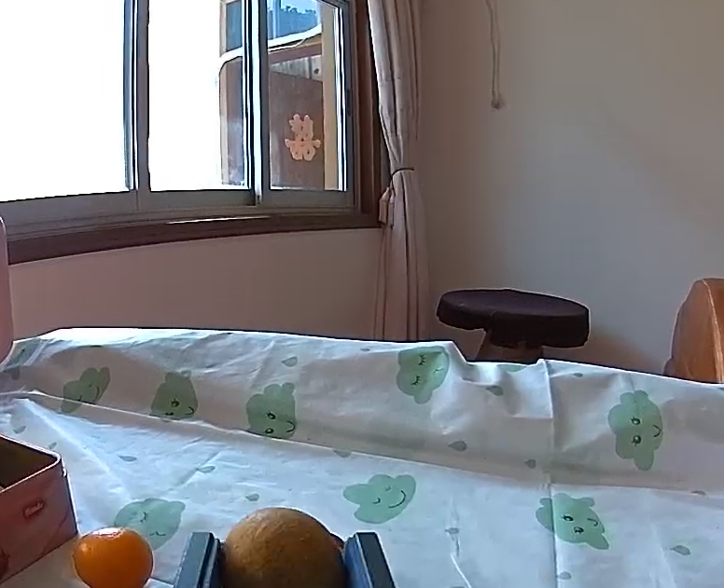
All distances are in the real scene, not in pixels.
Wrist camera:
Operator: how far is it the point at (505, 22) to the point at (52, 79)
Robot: 1.98 m
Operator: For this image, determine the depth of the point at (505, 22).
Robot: 2.43 m
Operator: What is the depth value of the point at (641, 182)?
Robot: 2.23 m
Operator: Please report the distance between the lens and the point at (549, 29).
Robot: 2.34 m
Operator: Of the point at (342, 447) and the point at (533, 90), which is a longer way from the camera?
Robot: the point at (533, 90)
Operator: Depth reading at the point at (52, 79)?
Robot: 1.32 m
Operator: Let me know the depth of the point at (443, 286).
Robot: 2.71 m
